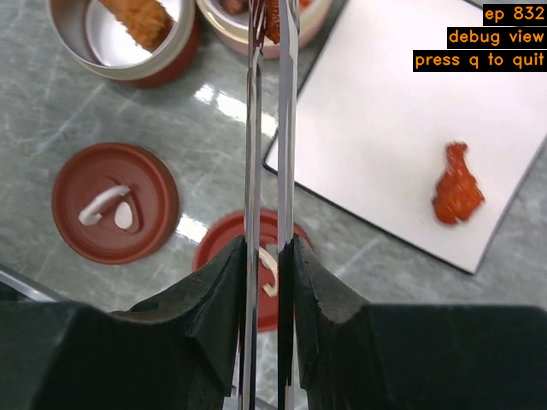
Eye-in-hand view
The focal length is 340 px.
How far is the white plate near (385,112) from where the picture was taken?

11.9 inches

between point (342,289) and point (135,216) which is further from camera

Point (135,216)

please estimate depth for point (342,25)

11.6 inches

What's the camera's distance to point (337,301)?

3.1 inches

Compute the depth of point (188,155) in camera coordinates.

12.7 inches

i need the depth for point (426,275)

12.6 inches

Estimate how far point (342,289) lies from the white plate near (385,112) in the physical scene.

9.9 inches

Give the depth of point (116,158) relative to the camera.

12.2 inches

